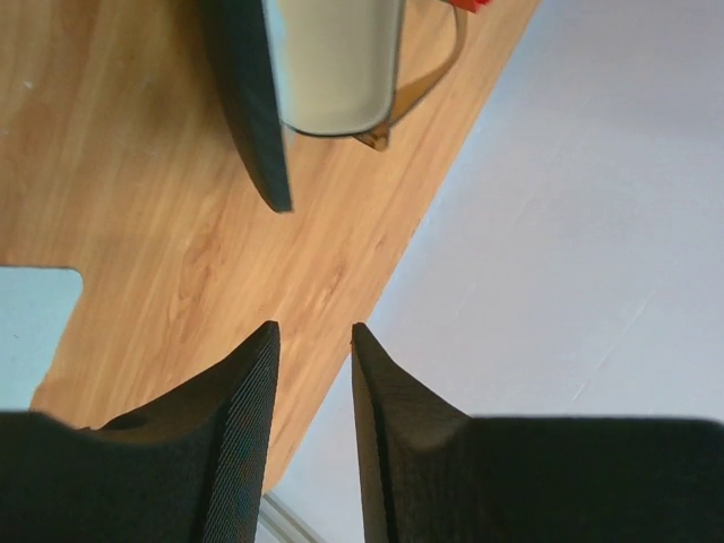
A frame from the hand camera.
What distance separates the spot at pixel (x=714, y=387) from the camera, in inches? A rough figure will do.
Approx. 19 in.
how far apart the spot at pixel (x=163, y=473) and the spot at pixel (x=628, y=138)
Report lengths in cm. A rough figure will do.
Approx. 53 cm.
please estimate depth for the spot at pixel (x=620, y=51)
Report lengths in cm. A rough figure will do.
Approx. 48 cm.
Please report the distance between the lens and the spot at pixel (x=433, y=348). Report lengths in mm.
Approx. 584 mm.
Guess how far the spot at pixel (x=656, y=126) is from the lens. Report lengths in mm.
Approx. 471 mm.
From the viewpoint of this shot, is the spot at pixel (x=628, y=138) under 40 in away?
Yes.
